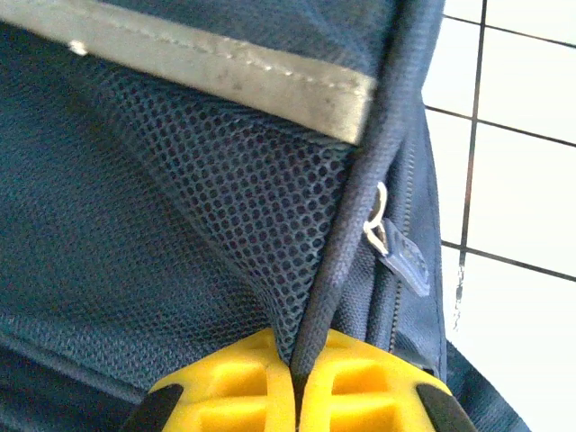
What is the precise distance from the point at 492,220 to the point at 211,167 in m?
0.212

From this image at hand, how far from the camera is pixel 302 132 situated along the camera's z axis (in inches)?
2.43

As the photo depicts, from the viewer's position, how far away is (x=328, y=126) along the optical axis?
59mm

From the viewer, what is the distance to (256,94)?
0.062 m

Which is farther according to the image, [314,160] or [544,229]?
[544,229]

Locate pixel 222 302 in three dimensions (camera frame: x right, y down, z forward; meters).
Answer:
(-0.017, 0.022, 0.093)

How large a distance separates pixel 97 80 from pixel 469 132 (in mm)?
245

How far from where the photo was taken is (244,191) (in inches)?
2.64

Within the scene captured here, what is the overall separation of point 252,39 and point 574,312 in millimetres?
239

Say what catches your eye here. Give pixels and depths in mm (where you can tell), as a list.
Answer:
- grey reflective strip [225,67]: 62 mm
- mesh pocket [215,208]

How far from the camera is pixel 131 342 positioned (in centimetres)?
10.3

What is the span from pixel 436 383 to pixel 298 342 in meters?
0.027

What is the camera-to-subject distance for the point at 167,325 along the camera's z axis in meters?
0.099

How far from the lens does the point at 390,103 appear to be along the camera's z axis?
2.24 inches

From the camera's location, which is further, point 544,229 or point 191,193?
point 544,229

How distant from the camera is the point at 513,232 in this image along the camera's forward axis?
22.0 cm

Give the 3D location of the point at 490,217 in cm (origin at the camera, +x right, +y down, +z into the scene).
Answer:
(12.9, 0.0, 22.3)
